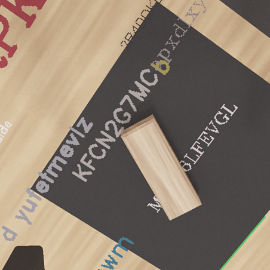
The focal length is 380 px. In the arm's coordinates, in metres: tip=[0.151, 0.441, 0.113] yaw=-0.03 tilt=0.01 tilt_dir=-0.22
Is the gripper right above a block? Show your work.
Block: at (160, 167)
Where the gripper would land: (157, 181)
Gap right in the image: about 0.002 m
Gap up in the image: about 0.008 m
Image right, in the arm's axes = (cos(yaw), sin(yaw)) = (cos(-0.03), sin(-0.03)) = (1.000, -0.030)
Image up, in the arm's axes = (-sin(yaw), cos(yaw)) = (0.030, 1.000)
Move = gap right * image right + gap up * image up = 0.002 * (1.000, -0.030) + 0.008 * (0.030, 1.000) = (0.002, 0.008) m
New position = tip + move = (0.151, 0.441) + (0.002, 0.008) = (0.153, 0.449) m
Distance to move = sqrt(0.002^2 + 0.008^2) = 0.008 m
Lined up (within 0.02 m)? 0.008 < 0.02, so yes
